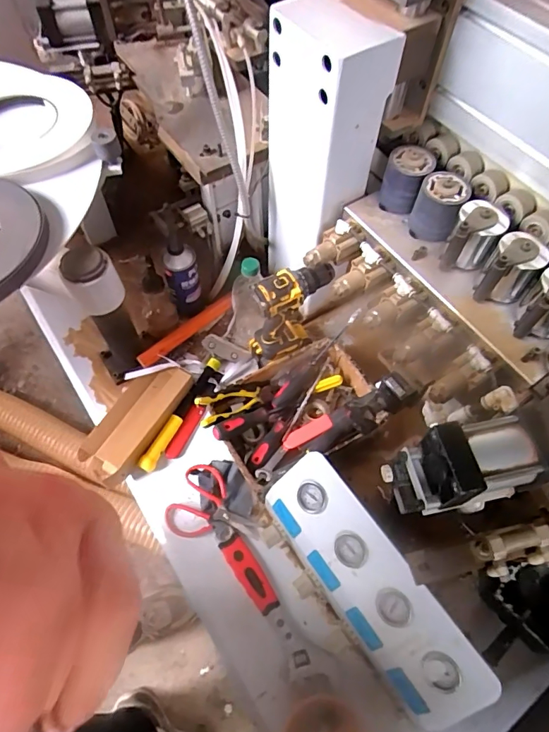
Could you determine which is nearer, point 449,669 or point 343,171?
point 449,669

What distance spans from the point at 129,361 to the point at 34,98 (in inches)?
19.15

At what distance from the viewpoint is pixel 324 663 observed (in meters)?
0.680

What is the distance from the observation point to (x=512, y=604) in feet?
2.214

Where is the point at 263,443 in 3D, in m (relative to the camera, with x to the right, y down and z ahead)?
(-0.019, 0.136, 0.794)

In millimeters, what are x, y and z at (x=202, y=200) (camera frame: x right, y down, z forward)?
(-141, -326, 898)

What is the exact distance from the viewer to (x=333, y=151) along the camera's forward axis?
66.3cm

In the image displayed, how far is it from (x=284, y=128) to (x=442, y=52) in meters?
0.241

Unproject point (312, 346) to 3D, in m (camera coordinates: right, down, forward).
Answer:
(0.073, -0.037, 0.878)

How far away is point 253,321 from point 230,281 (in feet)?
0.429

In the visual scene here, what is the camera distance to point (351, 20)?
1.843ft

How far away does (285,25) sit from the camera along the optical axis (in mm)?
570

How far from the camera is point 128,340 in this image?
0.888 meters

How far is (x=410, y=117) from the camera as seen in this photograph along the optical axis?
69.7 centimetres

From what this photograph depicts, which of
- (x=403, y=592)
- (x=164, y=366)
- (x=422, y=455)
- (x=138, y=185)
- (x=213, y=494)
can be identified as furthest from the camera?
(x=138, y=185)

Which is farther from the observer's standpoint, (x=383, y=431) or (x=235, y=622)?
(x=383, y=431)

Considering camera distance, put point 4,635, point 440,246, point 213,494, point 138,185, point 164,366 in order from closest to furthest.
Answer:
point 4,635
point 440,246
point 213,494
point 164,366
point 138,185

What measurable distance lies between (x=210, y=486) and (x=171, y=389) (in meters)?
0.210

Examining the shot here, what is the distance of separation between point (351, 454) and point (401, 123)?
21.78 inches

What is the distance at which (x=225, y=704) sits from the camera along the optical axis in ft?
3.578

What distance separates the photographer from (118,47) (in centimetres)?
90.9

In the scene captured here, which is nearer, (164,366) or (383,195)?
(383,195)

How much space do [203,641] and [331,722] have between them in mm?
627
